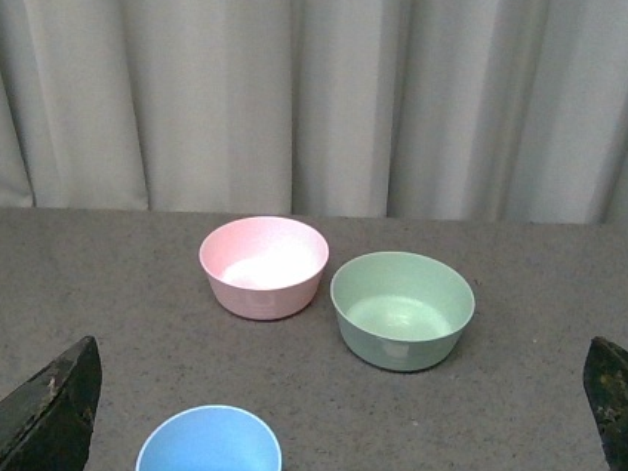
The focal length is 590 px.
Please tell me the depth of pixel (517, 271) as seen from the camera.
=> ~61.6 cm.
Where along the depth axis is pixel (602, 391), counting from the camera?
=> ~9.8 cm.
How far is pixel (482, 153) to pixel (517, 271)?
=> ~14.1 cm.
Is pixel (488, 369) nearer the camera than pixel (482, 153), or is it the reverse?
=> Pixel (488, 369).
